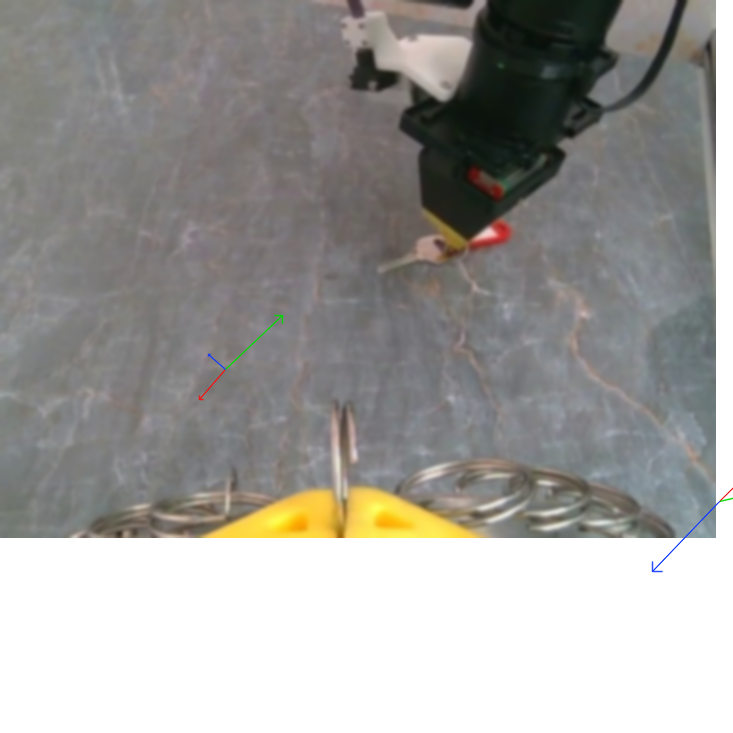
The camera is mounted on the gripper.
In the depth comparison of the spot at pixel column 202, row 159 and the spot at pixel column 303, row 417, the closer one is the spot at pixel column 303, row 417.
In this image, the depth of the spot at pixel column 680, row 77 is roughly 57.1 cm.
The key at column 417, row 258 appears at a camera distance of 40.6 cm.
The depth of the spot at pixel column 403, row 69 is 34.2 cm.
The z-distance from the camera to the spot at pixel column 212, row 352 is 35.2 cm.
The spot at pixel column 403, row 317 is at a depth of 37.4 cm.
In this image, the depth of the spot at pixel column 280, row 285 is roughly 38.8 cm.
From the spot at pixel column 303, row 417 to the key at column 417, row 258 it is 13.5 cm.
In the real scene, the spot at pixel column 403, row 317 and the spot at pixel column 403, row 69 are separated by 14.0 cm, point to point.
